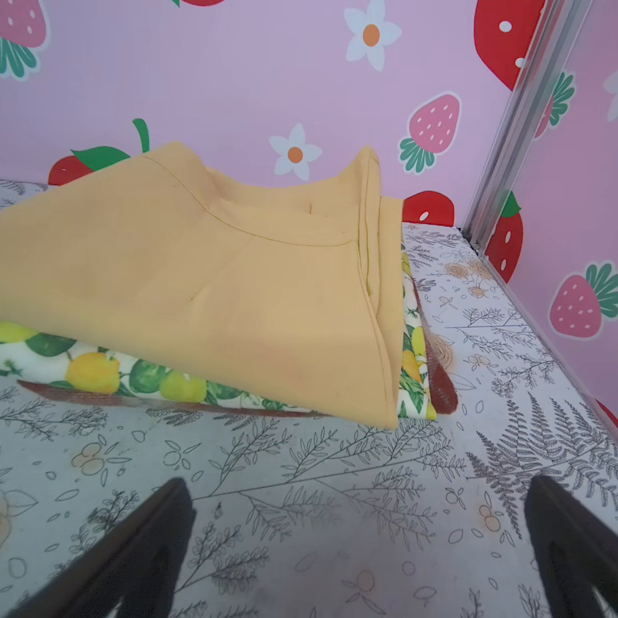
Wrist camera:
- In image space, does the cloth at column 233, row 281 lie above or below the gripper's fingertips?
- Above.
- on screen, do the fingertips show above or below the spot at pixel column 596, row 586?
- Above.
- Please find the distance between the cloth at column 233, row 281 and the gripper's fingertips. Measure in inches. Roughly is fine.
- Around 6 inches.
